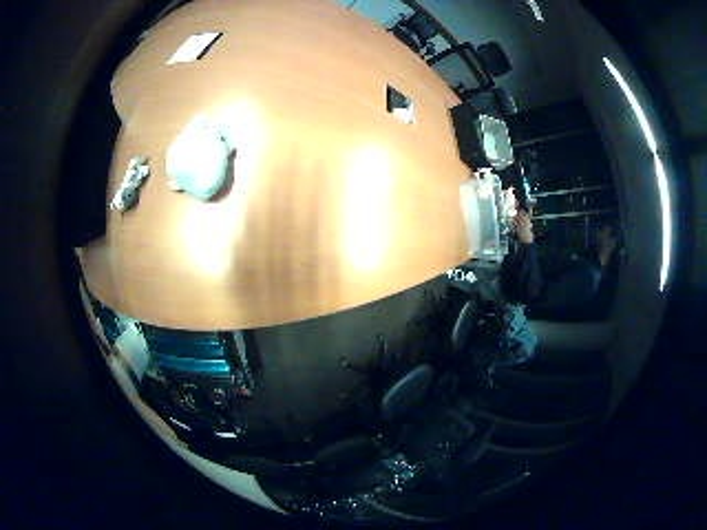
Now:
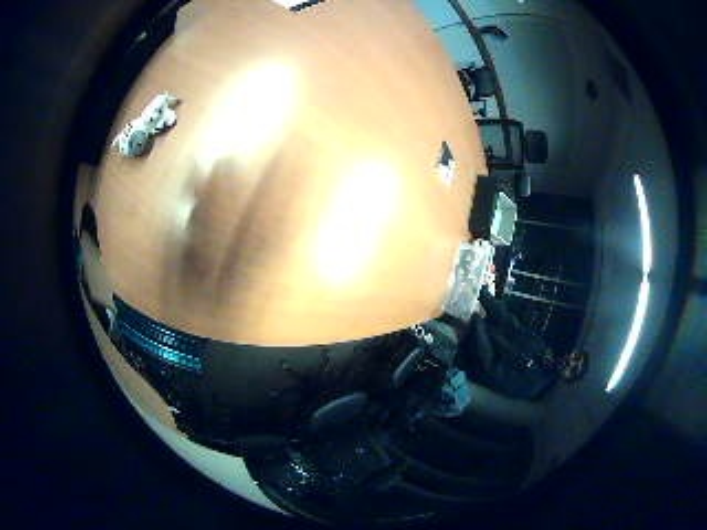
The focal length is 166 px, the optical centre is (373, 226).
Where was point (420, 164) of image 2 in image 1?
[371, 115]
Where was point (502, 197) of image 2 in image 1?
[484, 119]
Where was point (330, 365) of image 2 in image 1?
[387, 349]
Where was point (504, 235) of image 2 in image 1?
[503, 153]
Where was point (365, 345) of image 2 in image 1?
[417, 319]
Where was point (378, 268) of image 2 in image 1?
[363, 221]
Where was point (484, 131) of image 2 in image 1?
[444, 68]
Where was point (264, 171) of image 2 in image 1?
[219, 172]
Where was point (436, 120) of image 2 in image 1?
[371, 72]
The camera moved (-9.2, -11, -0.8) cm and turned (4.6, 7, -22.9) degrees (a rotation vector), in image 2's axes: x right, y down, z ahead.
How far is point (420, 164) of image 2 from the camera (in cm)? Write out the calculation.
Same point in image 1: (371, 115)
Lens distortion: too large to triangulate
Depth by eye ≈ 50.8 cm
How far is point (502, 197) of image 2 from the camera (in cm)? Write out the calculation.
Same point in image 1: (484, 119)
Lens distortion: too large to triangulate
Depth by eye ≈ 103.5 cm
